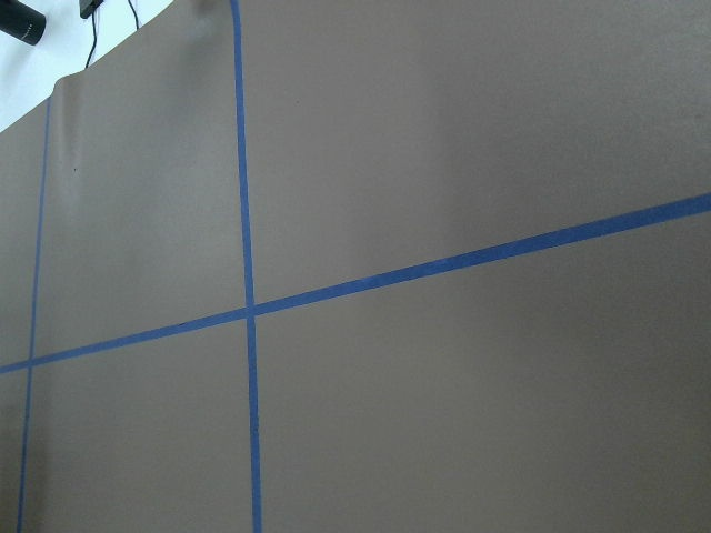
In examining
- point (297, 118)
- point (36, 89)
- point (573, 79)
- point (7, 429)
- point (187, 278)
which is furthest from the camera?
point (36, 89)

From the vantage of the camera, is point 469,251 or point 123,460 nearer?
point 469,251

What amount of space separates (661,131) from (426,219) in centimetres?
15.9

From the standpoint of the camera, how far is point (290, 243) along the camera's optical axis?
45.5 cm

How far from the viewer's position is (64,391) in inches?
24.29

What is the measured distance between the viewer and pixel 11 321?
722 millimetres

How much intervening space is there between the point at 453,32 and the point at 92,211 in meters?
0.49

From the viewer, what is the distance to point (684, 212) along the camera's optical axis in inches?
11.51

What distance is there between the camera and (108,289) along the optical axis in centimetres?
60.1

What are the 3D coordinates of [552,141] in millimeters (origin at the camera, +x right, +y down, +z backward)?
(131, -82, -341)

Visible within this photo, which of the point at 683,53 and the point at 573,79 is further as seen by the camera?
the point at 573,79

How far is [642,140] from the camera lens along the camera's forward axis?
0.31 meters

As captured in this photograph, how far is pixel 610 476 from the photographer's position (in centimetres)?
29.1

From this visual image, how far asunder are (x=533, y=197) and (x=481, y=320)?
0.294ft

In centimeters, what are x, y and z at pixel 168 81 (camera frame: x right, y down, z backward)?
(-22.1, -21.6, -60.4)

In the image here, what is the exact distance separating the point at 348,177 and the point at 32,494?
1.821 ft

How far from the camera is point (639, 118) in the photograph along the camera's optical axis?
12.36 inches

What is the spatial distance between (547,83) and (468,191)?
0.09m

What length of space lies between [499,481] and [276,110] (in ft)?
1.22

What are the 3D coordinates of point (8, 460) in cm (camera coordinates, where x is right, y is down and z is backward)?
(-45.2, 25.5, -66.3)

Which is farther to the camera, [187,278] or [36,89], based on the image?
[36,89]

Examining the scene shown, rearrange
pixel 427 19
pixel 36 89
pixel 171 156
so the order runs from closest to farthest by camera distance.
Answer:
pixel 427 19, pixel 171 156, pixel 36 89

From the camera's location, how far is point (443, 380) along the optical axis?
0.36 metres
